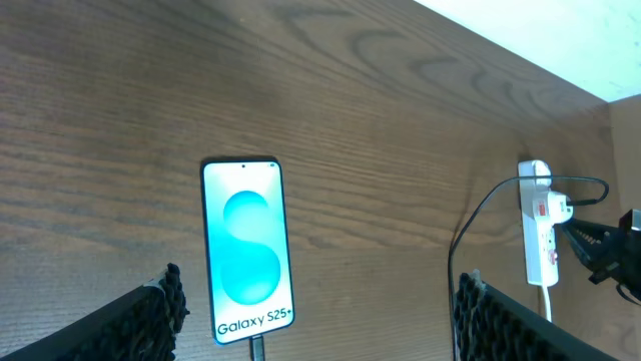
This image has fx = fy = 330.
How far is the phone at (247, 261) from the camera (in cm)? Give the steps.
Real size ~ 16.1 cm
Opposite edges: (238, 157), (255, 335)
Apparent size = sqrt((255 - 238)**2 + (335 - 157)**2) = 179 px
Distance from the camera = focal length * real size / apparent size = 330 * 16.1 / 179 = 29.7 cm
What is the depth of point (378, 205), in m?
0.388
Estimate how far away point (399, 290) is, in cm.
38.9
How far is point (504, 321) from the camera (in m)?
0.075
